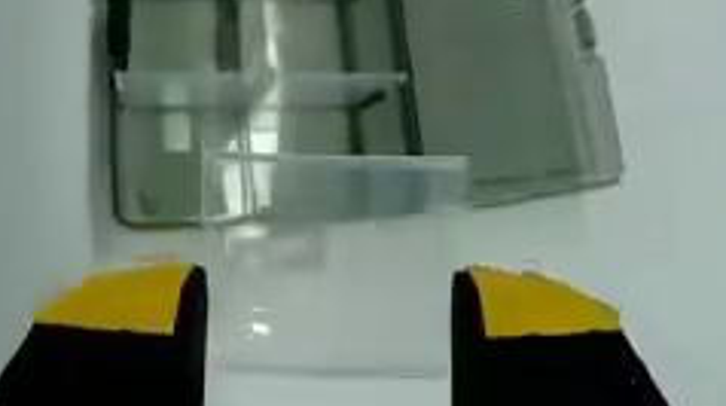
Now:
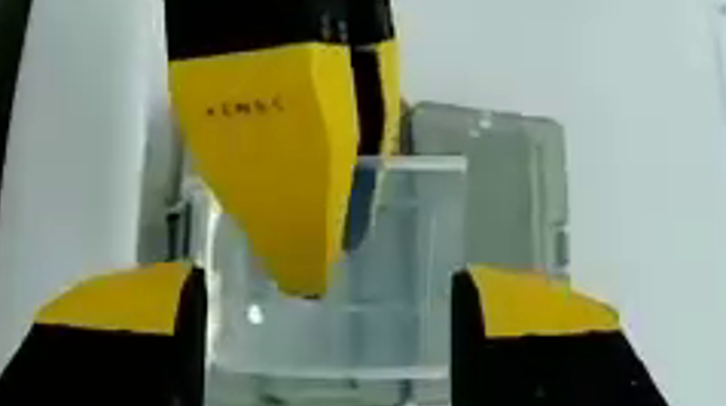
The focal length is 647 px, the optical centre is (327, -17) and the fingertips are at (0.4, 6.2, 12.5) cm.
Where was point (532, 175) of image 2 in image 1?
out of view
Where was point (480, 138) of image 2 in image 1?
out of view
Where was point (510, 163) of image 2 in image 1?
out of view
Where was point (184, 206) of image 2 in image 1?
out of view
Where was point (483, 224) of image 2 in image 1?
[488, 2]
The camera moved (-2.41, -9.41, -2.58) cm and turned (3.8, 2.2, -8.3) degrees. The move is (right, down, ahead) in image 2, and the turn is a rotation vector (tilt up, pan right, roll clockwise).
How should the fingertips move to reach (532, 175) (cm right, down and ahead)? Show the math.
Match in image 1: out of view, so can't triangulate
Depth by eye ≈ 36.1 cm
Right of the camera ≈ 12.2 cm
Down from the camera ≈ 11.5 cm
From the fingertips = (right, down, depth) − fingertips = (12.2, 11.5, 36.1) − (0.4, 6.2, 12.5) = (11.8, 5.3, 23.6) cm
Would closing now pinch that exact spot? no
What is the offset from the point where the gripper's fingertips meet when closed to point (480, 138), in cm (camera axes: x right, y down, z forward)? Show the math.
Match in image 1: out of view, so can't triangulate
Depth by eye ≈ 35.6 cm
Right of the camera ≈ 8.8 cm
Down from the camera ≈ 8.9 cm
From the fingertips = (right, down, depth) − fingertips = (8.8, 8.9, 35.6) − (0.4, 6.2, 12.5) = (8.4, 2.7, 23.1) cm
Would closing now pinch that exact spot? no
